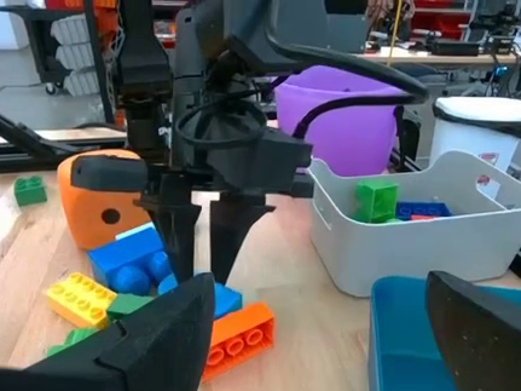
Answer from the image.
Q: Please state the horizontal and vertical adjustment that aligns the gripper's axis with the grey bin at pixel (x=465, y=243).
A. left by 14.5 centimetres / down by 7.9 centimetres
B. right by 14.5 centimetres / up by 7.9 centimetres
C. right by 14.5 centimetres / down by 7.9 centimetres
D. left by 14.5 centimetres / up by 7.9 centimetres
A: C
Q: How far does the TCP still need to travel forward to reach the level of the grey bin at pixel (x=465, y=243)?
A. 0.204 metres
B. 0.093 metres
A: A
